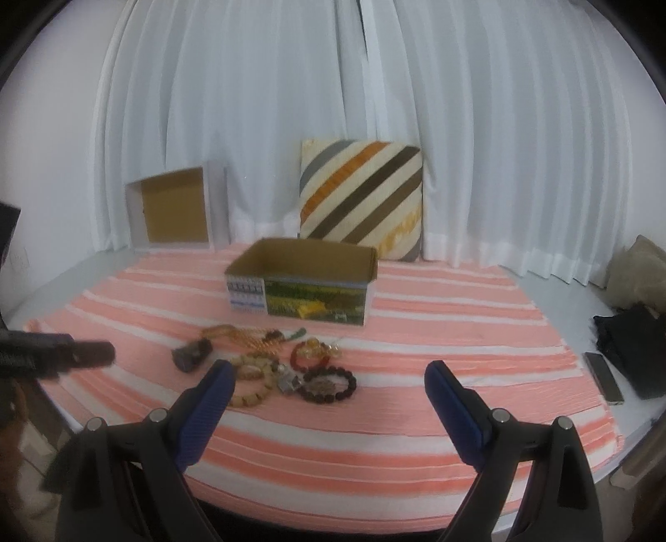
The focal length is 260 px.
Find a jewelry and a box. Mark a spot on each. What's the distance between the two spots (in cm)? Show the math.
Jewelry: pixel (320, 371), depth ≈ 35.4 cm
Box: pixel (306, 294), depth ≈ 44.8 cm
Gap in the image plane ≈ 11.2 cm
Depth gap = 44.8 - 35.4 = 9.4 cm
Total distance = sqrt(gap in the image plane^2 + depth gap^2) = sqrt(11.2^2 + 9.4^2) = 14.6 cm
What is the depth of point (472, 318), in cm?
48.5
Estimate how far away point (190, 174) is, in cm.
77.7
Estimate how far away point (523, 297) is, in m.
0.57
